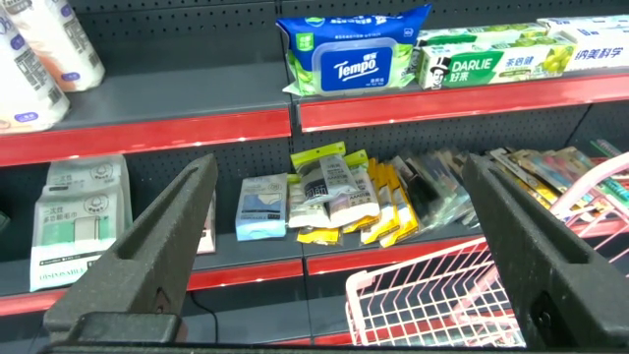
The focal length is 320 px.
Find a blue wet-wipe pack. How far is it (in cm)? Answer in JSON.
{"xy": [350, 52], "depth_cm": 41.2}
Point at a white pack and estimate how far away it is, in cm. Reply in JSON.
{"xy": [44, 19], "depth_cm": 42.9}
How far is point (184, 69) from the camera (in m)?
0.547
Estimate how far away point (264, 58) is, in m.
0.570
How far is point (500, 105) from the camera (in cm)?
49.2
